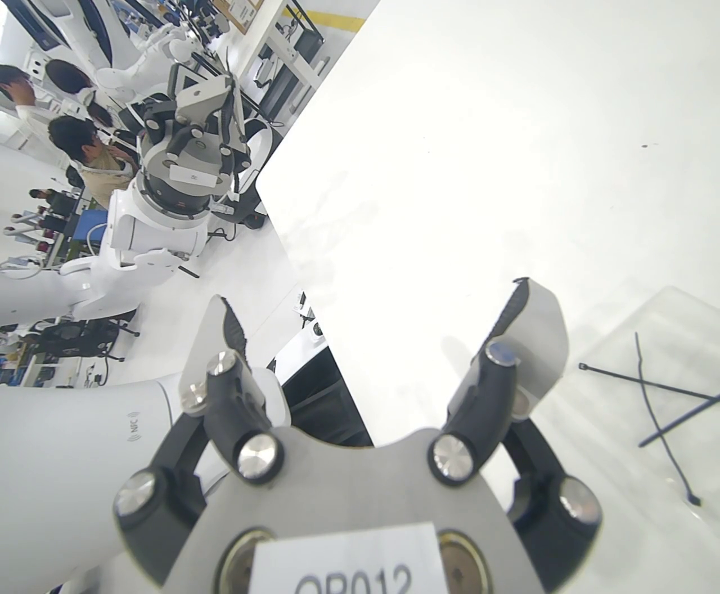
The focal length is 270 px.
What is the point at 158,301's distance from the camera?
3.199 metres

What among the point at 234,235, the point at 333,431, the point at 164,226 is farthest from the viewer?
the point at 234,235

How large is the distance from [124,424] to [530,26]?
2.267 ft

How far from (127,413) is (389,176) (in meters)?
0.483

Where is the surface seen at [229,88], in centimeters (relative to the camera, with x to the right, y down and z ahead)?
(-10.5, -15.3, 19.6)

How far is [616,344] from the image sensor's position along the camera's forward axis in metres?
0.186

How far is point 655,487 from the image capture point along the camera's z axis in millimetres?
158

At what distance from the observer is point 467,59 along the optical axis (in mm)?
327

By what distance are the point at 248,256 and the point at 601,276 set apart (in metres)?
2.274

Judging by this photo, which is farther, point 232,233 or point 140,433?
point 232,233

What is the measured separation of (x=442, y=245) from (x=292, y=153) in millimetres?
416

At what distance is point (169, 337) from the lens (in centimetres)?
276.7

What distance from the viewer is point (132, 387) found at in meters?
0.377

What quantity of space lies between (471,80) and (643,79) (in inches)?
6.57

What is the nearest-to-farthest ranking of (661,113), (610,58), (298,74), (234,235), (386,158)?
(661,113), (610,58), (386,158), (298,74), (234,235)

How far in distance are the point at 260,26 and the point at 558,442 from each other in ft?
5.591

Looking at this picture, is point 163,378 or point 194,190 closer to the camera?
point 194,190

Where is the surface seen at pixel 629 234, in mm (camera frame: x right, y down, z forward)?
(205, -38, 196)

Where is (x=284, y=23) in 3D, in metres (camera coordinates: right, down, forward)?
(-0.672, -2.215, 2.130)

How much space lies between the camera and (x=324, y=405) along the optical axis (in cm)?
82.8

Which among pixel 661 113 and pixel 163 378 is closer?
pixel 661 113

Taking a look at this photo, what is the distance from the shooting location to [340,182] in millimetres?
421

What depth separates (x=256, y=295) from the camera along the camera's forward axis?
1982 mm
